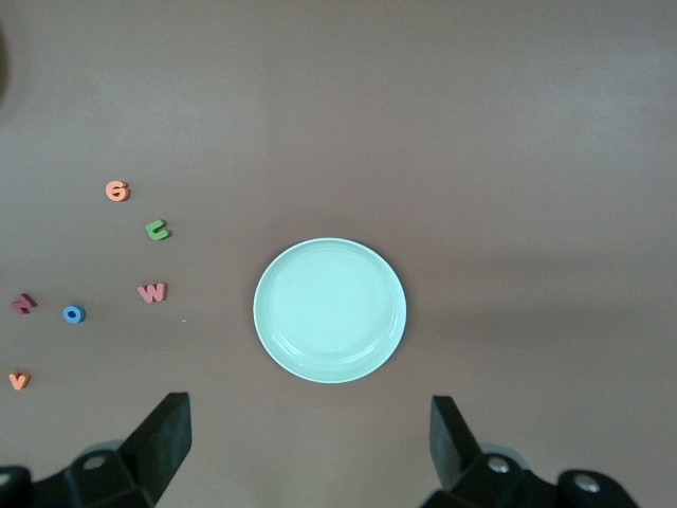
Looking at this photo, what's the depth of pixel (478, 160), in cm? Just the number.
50.7

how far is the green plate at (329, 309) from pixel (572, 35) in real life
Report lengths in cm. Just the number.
44.3

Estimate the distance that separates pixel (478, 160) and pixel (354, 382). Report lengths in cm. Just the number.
34.0

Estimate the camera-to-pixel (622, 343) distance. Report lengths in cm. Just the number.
54.9

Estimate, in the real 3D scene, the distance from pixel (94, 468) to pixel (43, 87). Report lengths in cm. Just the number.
57.3

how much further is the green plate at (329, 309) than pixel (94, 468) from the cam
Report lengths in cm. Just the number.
44.6

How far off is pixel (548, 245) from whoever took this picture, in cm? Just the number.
52.6

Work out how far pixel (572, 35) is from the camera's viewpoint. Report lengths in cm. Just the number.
47.5

